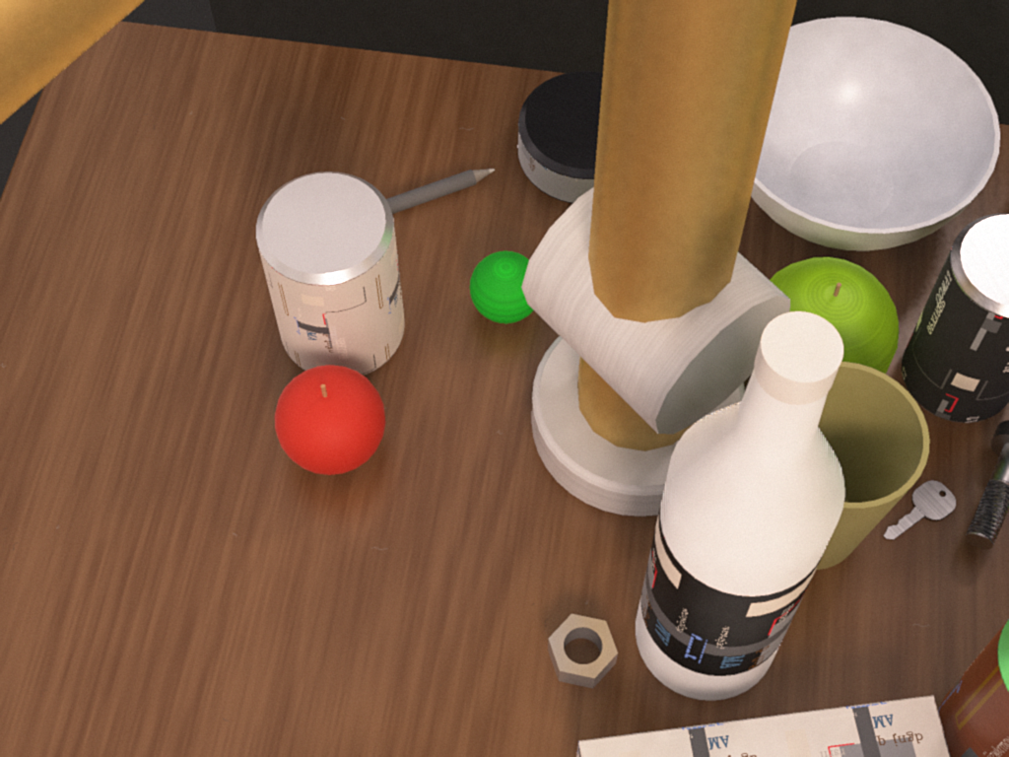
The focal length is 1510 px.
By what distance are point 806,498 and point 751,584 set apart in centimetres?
5.6

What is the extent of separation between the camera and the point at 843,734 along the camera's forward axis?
74.6 centimetres

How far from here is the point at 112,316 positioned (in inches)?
35.82

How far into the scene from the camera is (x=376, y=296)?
32.54 inches

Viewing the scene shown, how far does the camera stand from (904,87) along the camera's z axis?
37.65 inches

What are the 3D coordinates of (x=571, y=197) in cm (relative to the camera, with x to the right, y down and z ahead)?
(4.1, -11.3, 94.1)

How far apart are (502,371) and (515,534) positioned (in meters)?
0.105

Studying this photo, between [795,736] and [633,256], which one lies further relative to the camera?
[795,736]

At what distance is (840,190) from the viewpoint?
951 mm

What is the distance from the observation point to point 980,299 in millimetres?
774

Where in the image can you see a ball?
(501, 287)

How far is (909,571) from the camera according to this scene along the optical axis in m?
0.830

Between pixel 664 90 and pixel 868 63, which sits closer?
pixel 664 90

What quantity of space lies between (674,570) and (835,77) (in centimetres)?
41.9

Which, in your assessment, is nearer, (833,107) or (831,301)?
(831,301)

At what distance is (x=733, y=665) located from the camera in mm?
746

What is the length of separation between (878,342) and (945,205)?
5.48 inches

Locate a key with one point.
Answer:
[924,508]

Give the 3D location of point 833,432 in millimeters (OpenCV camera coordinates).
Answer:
(177, 29, 815)
